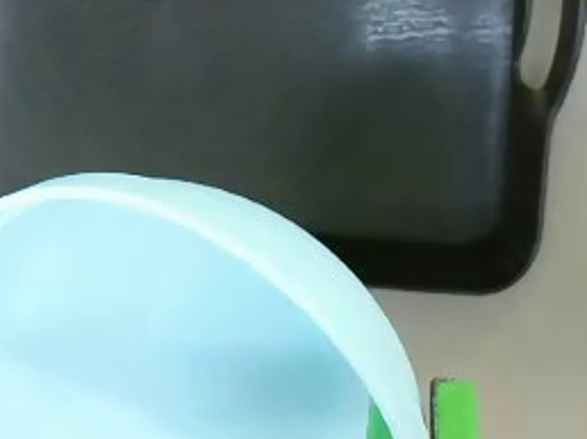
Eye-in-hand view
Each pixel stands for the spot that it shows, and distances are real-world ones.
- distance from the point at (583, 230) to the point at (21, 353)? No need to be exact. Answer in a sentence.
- The distance from the point at (583, 230) to the point at (21, 353) is 12 in.
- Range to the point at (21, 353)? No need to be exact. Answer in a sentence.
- Looking through the camera, the point at (21, 353) is about 7 in away.
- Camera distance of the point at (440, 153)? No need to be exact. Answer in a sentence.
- Looking through the camera, the point at (440, 153) is about 16 in away.
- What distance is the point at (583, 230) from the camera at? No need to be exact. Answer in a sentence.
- The point at (583, 230) is at a depth of 16 in.
